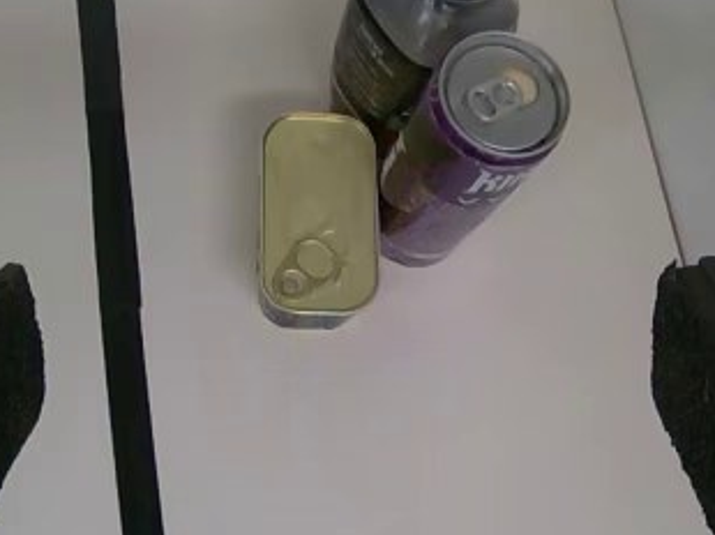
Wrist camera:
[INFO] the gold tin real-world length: 10.4 centimeters
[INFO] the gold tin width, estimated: 5.5 centimeters
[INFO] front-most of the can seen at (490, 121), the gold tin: The can
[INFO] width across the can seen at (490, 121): 5.1 centimeters
